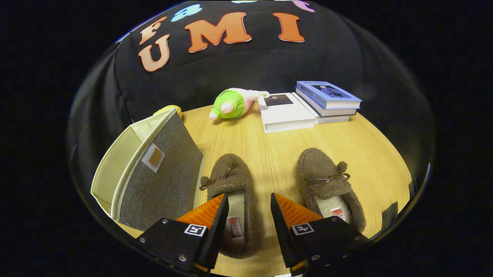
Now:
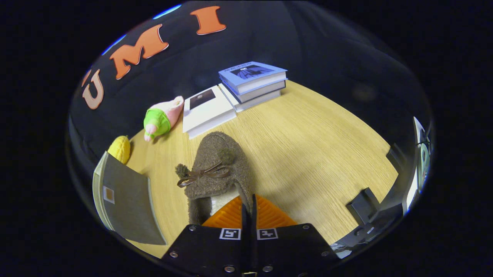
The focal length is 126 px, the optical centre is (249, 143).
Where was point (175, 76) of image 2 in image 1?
[250, 71]
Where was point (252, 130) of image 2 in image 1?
[329, 142]
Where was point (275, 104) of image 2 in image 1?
[345, 127]
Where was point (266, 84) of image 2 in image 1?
[344, 107]
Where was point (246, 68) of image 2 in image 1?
[325, 87]
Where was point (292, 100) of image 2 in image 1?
[357, 128]
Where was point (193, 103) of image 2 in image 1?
[268, 101]
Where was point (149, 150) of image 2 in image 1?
[208, 129]
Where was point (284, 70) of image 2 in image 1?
[359, 100]
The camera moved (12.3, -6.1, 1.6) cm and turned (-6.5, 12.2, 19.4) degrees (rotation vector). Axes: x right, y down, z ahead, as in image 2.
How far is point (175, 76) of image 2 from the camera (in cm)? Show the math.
Match in image 1: (250, 71)
Lens distortion: too large to triangulate
Depth by eye ≈ 48.4 cm
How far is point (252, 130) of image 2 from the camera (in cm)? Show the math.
Match in image 1: (329, 142)
Lens distortion: too large to triangulate
Depth by eye ≈ 30.4 cm
